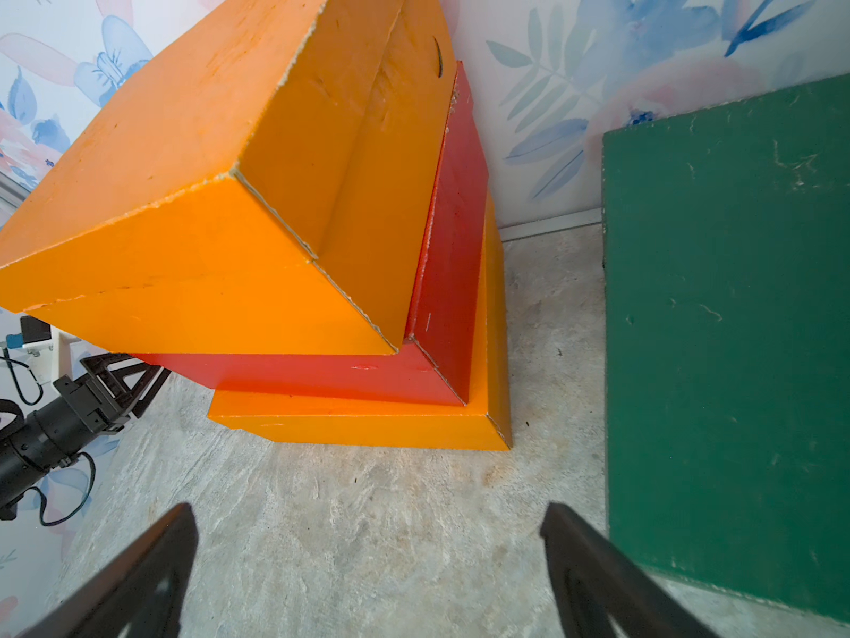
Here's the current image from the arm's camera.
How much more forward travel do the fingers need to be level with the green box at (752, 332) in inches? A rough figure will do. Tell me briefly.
5 inches or so.

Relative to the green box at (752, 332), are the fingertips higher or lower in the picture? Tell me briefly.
The fingertips are lower in the picture.

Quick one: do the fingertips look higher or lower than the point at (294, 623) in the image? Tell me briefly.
The fingertips are higher in the image.

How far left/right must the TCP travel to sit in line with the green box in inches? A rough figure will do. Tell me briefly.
Roughly 9 inches right for the green box.

